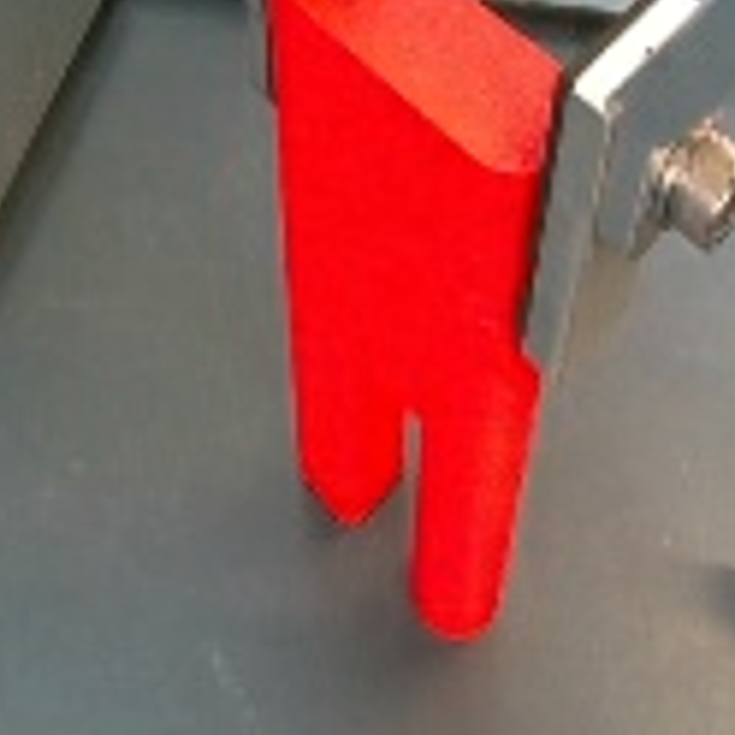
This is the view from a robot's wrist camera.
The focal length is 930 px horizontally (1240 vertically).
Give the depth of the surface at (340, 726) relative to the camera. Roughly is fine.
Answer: 7 inches
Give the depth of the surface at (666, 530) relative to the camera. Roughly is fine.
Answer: 8 inches
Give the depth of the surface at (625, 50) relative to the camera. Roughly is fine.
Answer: 4 inches
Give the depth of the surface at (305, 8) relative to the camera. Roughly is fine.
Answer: 6 inches
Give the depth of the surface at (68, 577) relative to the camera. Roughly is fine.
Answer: 8 inches
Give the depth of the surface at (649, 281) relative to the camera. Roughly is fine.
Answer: 10 inches
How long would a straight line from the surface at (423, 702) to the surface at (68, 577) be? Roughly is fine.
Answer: 3 inches
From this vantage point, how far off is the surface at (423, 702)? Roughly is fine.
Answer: 8 inches
